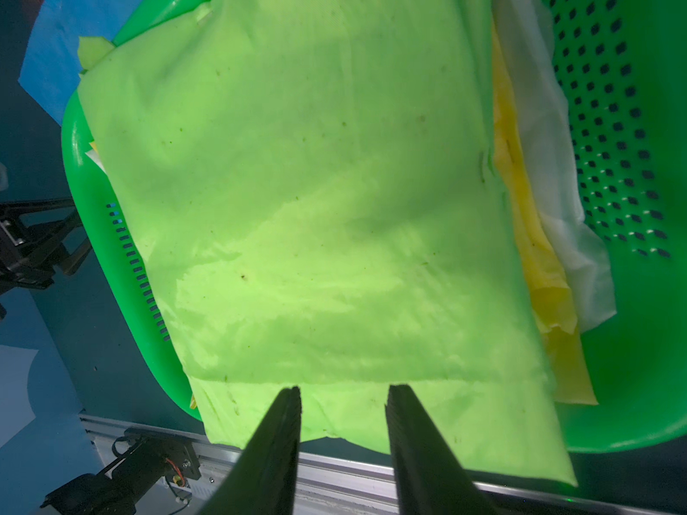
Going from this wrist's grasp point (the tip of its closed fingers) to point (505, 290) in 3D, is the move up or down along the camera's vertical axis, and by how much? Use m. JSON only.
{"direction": "up", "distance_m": 0.037}

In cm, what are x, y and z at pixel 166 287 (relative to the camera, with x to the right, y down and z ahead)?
(-11.4, 1.8, 18.2)

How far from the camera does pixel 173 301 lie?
18.3 centimetres

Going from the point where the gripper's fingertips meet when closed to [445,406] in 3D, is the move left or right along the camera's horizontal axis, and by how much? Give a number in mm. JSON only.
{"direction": "right", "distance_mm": 42}

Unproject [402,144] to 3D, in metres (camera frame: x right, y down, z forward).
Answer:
(0.024, -0.042, 0.116)

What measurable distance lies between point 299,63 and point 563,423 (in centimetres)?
18.9

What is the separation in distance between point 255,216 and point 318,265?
0.130 ft

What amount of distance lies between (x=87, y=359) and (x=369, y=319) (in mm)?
673

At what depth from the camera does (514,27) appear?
0.133 metres

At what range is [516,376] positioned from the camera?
0.117 metres

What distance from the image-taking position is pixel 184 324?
0.184 metres

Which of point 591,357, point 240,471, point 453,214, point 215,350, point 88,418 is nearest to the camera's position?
point 240,471

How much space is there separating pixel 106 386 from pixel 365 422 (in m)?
0.635

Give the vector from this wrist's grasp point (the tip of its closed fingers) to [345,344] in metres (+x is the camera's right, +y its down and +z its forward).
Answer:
(-0.001, -0.009, 0.048)

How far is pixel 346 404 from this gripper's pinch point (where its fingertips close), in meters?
0.056

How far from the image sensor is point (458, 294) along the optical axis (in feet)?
0.397

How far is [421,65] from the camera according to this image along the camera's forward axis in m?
0.108

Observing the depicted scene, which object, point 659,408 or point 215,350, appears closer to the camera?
point 659,408

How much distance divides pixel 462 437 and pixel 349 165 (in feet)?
0.393

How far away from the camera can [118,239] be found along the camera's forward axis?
0.253 metres

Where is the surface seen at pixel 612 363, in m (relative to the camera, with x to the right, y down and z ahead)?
(0.120, 0.044, 0.133)

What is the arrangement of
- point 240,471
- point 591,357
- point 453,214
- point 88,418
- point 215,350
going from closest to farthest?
point 240,471 → point 453,214 → point 591,357 → point 215,350 → point 88,418

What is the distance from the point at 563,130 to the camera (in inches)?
5.47

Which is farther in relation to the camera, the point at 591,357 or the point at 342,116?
the point at 591,357

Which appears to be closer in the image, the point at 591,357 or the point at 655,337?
the point at 655,337

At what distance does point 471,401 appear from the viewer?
0.408 feet

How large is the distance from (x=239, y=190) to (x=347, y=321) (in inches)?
3.22
